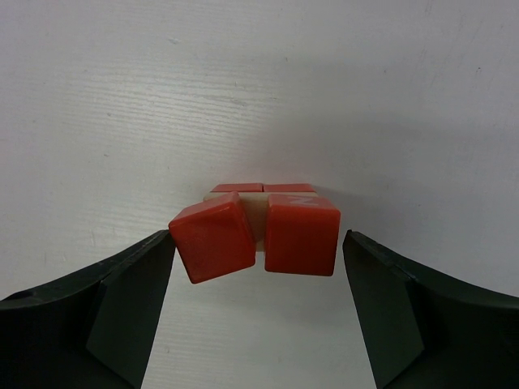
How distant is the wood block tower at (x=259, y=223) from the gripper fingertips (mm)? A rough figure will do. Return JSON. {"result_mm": 11}
